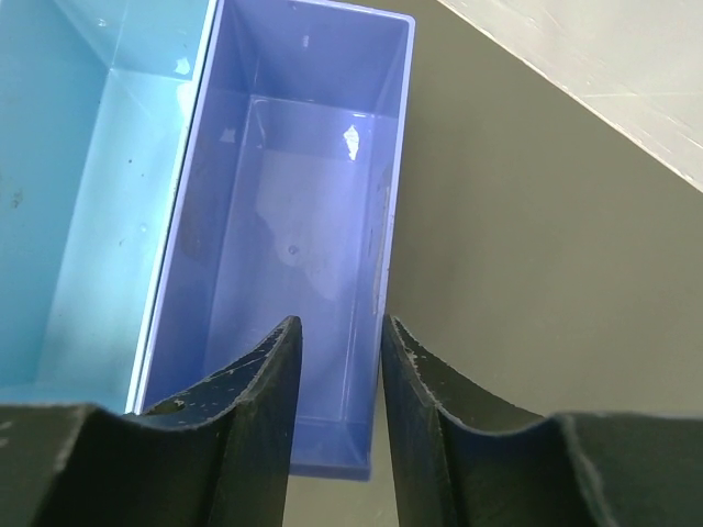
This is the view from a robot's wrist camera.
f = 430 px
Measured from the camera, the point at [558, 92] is 24.2 cm away.
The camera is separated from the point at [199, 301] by 18.7 cm.
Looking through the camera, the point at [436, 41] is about 24.3 cm away.
